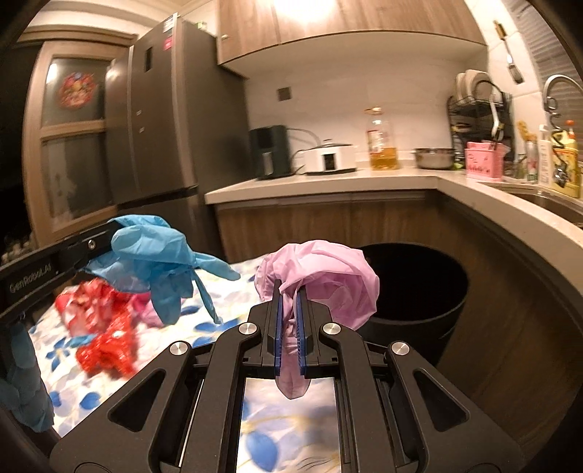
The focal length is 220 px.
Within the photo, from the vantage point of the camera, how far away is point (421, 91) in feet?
3.230

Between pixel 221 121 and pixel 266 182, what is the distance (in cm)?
45.4

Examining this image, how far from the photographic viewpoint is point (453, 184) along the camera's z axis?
19.96 inches

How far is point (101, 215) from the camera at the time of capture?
40.49 inches

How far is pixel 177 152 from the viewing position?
32.14 inches

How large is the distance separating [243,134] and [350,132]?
670 mm

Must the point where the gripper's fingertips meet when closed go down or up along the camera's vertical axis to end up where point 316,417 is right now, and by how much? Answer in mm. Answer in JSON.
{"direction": "down", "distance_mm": 161}

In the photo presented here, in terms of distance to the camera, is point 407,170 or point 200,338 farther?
point 407,170

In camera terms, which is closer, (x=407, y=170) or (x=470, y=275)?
(x=470, y=275)

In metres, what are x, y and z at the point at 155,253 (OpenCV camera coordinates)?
(-0.091, 0.015, 0.131)

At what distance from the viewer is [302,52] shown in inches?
37.47

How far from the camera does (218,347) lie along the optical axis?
6.7 centimetres

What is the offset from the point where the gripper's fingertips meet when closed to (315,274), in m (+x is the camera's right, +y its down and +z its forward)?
(0.012, -0.015, -0.017)

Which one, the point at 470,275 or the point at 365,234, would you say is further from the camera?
the point at 365,234

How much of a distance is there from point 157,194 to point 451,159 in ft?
4.873

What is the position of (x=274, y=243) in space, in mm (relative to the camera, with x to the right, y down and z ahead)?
(-62, 50, 973)

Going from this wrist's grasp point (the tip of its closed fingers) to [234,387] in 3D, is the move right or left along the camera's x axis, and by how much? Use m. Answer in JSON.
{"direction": "left", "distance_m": 0.017}

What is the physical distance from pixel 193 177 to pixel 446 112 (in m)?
1.499

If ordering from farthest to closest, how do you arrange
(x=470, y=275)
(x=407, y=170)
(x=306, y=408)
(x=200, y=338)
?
(x=407, y=170) → (x=470, y=275) → (x=200, y=338) → (x=306, y=408)

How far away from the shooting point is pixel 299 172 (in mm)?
1301

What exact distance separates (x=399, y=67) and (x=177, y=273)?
154.5 centimetres

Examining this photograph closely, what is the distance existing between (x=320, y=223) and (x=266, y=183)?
11.57 inches

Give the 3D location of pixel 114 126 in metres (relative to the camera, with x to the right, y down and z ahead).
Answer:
(-1.029, -0.621, 0.896)

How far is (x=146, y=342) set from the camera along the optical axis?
0.277 m

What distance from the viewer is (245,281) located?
49.7cm

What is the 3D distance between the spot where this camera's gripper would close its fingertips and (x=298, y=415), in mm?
166

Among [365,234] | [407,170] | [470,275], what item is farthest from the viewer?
[407,170]
